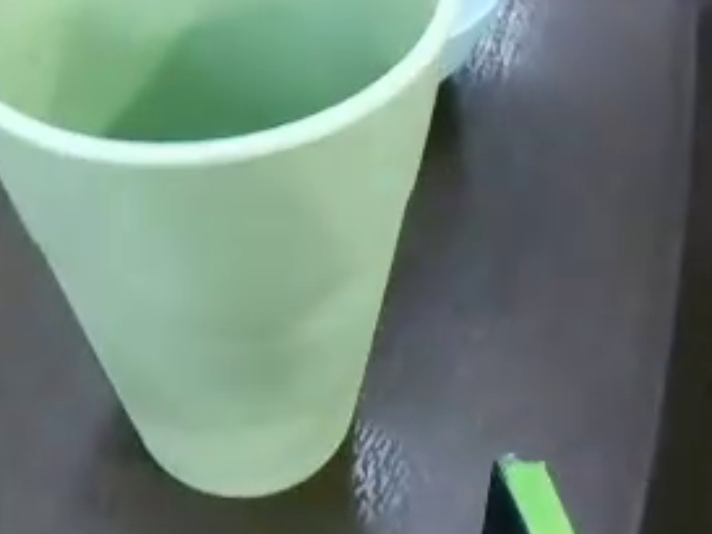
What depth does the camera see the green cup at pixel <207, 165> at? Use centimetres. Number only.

12.6

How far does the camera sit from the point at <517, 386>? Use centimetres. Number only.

28.5

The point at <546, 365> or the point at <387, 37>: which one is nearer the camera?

point at <387, 37>

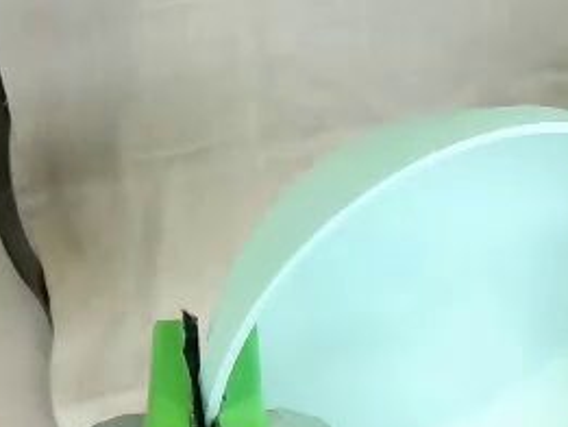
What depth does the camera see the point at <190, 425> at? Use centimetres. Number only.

12.3

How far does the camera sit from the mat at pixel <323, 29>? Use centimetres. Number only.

41.1

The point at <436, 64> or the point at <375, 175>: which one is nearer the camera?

point at <375, 175>

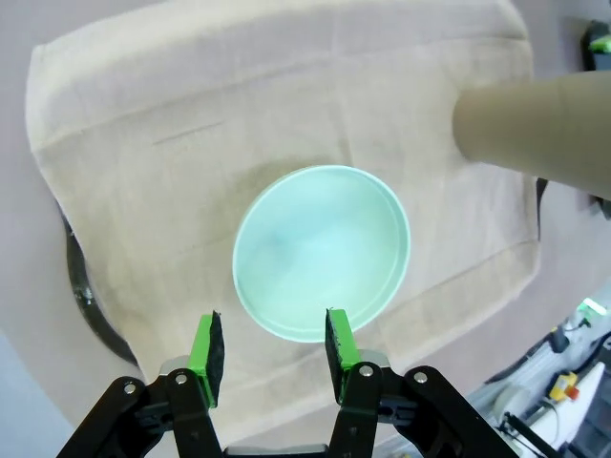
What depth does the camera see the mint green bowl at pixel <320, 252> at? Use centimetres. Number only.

25.3

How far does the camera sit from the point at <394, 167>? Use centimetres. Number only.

26.1

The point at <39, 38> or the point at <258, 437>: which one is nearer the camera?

point at <39, 38>

